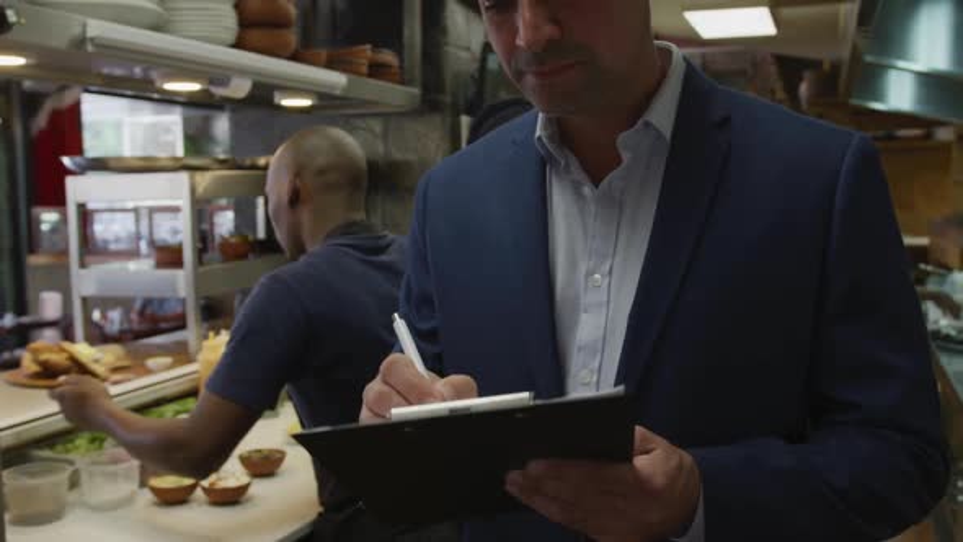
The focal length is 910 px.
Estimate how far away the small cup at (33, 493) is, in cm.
222.5
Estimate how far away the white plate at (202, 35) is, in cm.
239.3
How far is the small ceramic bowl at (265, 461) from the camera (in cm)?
255.9
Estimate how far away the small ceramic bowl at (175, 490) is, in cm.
234.2
